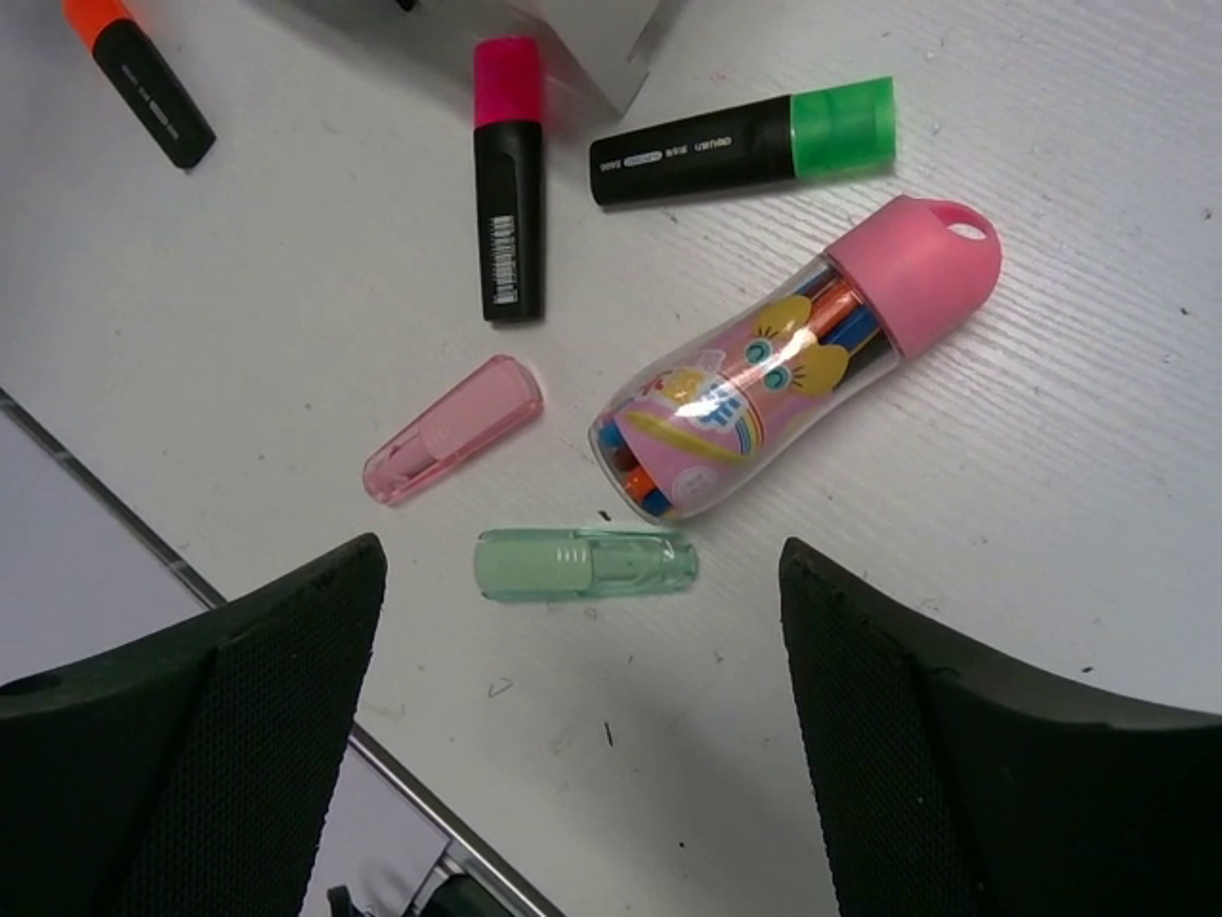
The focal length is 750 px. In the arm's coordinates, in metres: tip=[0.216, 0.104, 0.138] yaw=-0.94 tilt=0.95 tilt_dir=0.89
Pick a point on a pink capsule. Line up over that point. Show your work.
Pink capsule: at (453, 430)
Spot straight below the gripper: (712, 522)
Offset right in the picture ≈ -0.100 m
Offset up in the picture ≈ 0.034 m
Picture right, in the arm's axes = (cos(yaw), sin(yaw)) = (cos(-0.94), sin(-0.94)) = (0.590, -0.808)
Picture up, in the arm's axes = (-sin(yaw), cos(yaw)) = (0.808, 0.590)
Move = offset right · picture right + offset up · picture up = -0.100 · (0.590, -0.808) + 0.034 · (0.808, 0.590) = (-0.032, 0.101) m
New position = tip + move = (0.216, 0.104) + (-0.032, 0.101) = (0.184, 0.205) m
Distance to move = √((-0.032)² + 0.101²) = 0.106 m
Lined up to begin with (within 0.02 m)? 0.106 ≥ 0.02, so no
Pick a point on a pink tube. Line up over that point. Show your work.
Pink tube: at (791, 363)
Spot straight below the gripper: (712, 522)
Offset right in the picture ≈ 0.032 m
Offset up in the picture ≈ 0.049 m
Picture right, in the arm's axes = (cos(yaw), sin(yaw)) = (cos(-0.94), sin(-0.94)) = (0.590, -0.808)
Picture up, in the arm's axes = (-sin(yaw), cos(yaw)) = (0.808, 0.590)
Move = offset right · picture right + offset up · picture up = 0.032 · (0.590, -0.808) + 0.049 · (0.808, 0.590) = (0.058, 0.003) m
New position = tip + move = (0.216, 0.104) + (0.058, 0.003) = (0.274, 0.107) m
Distance to move = √(0.058² + 0.003²) = 0.058 m
Lined up to begin with (within 0.02 m)? 0.058 ≥ 0.02, so no
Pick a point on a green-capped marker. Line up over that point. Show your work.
Green-capped marker: at (747, 144)
Spot straight below the gripper: (712, 522)
Offset right in the picture ≈ 0.015 m
Offset up in the picture ≈ 0.127 m
Picture right, in the arm's axes = (cos(yaw), sin(yaw)) = (cos(-0.94), sin(-0.94)) = (0.590, -0.808)
Picture up, in the arm's axes = (-sin(yaw), cos(yaw)) = (0.808, 0.590)
Move = offset right · picture right + offset up · picture up = 0.015 · (0.590, -0.808) + 0.127 · (0.808, 0.590) = (0.111, 0.063) m
New position = tip + move = (0.216, 0.104) + (0.111, 0.063) = (0.327, 0.167) m
Distance to move = √(0.111² + 0.063²) = 0.128 m
Lined up to begin with (within 0.02 m)? 0.128 ≥ 0.02, so no
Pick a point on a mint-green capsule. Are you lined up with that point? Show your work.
Mint-green capsule: at (583, 566)
Spot straight below the gripper: (712, 522)
Offset right in the picture ≈ -0.046 m
Offset up in the picture ≈ -0.017 m
Picture right, in the arm's axes = (cos(yaw), sin(yaw)) = (cos(-0.94), sin(-0.94)) = (0.590, -0.808)
Picture up, in the arm's axes = (-sin(yaw), cos(yaw)) = (0.808, 0.590)
Move = offset right · picture right + offset up · picture up = -0.046 · (0.590, -0.808) + (-0.017) · (0.808, 0.590) = (-0.041, 0.027) m
New position = tip + move = (0.216, 0.104) + (-0.041, 0.027) = (0.175, 0.131) m
Distance to move = √((-0.041)² + 0.027²) = 0.049 m
Lined up (within 0.02 m)? 0.049 ≥ 0.02, so no
